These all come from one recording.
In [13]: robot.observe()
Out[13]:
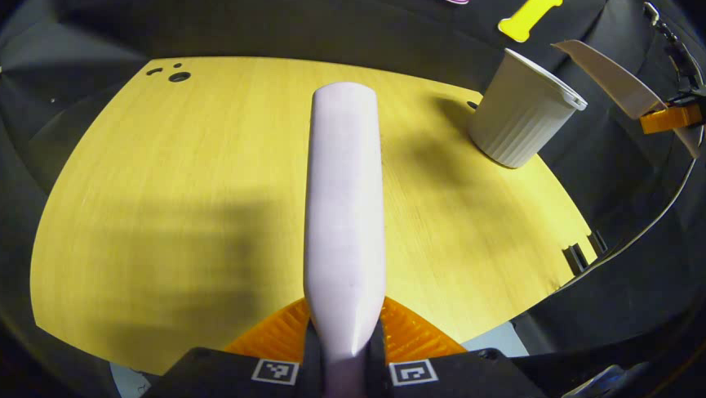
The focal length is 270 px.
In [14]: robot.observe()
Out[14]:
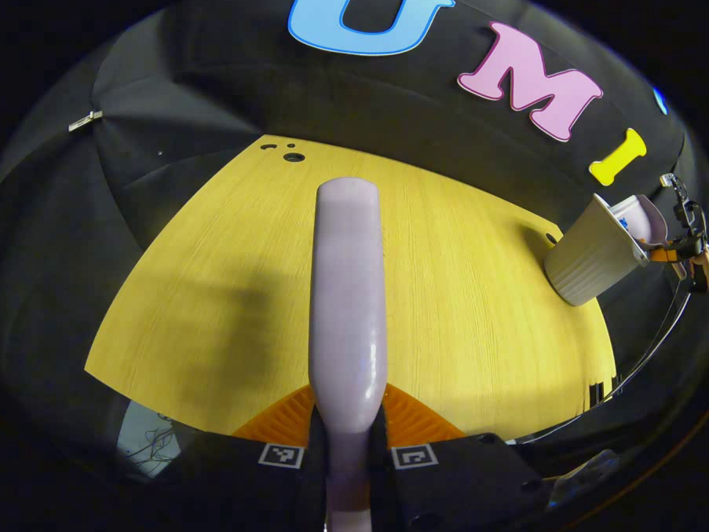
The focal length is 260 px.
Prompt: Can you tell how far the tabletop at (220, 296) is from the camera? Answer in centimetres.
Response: 31.1

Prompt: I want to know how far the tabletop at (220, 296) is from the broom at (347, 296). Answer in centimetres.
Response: 27.4

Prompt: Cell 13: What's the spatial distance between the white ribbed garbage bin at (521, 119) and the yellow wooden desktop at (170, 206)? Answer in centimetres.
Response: 64.8

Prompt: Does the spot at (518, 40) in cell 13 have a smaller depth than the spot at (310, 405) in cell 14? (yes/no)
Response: no

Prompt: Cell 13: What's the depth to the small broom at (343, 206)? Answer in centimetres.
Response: 11.3

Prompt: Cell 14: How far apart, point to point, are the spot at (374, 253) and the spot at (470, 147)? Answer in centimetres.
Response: 70.3

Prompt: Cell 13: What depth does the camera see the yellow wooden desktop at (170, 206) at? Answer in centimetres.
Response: 29.1

